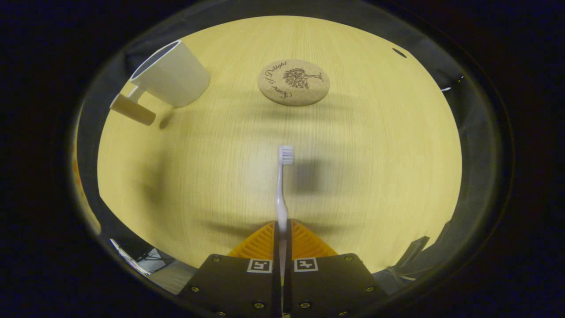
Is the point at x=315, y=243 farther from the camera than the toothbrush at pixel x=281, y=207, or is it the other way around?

The toothbrush at pixel x=281, y=207.

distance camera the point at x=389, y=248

Approx. 146 millimetres.

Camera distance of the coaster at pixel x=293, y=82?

Approx. 157 millimetres.

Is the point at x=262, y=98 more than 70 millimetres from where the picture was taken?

Yes.

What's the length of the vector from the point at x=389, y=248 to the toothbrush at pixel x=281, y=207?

Approx. 194 millimetres.

